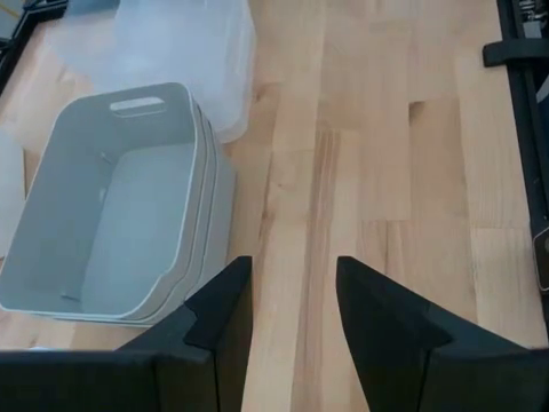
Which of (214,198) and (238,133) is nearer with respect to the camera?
(214,198)

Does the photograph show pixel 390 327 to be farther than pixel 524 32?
No

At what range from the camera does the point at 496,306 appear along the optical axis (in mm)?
296

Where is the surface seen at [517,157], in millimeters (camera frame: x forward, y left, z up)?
(340, -219, 44)

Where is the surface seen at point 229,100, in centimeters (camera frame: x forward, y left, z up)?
(41.8, 5.2, 11.9)

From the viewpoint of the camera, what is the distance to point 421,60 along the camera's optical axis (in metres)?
0.408

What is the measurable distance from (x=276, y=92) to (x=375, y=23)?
0.473ft

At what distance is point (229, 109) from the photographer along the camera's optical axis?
1.349ft

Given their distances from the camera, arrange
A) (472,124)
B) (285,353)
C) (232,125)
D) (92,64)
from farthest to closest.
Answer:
(92,64)
(232,125)
(472,124)
(285,353)

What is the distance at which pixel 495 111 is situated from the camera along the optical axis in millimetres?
363

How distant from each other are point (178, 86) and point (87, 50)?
14.57 inches

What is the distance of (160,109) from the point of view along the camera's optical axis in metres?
0.340

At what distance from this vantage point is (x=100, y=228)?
37.2 centimetres

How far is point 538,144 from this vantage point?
1.105 feet

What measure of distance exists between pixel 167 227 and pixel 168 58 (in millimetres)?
258

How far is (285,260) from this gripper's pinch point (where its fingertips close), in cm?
24.7

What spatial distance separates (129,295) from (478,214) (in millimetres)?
327

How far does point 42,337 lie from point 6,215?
0.151m

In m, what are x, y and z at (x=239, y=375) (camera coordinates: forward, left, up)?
(0.082, 0.008, -0.038)

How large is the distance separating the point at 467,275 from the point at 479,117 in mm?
158

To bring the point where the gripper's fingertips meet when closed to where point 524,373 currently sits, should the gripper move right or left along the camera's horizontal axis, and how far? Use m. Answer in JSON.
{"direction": "right", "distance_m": 0.021}

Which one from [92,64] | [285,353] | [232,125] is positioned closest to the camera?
[285,353]

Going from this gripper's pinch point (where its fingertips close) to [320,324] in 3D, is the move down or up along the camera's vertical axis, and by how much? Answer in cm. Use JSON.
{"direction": "down", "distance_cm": 8.3}

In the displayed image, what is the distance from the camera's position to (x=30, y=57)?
24.10 inches

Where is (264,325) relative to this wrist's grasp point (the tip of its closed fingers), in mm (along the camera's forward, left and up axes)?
(225, 15, -88)

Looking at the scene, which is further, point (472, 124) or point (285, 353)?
point (472, 124)

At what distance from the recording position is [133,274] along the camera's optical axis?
358 millimetres
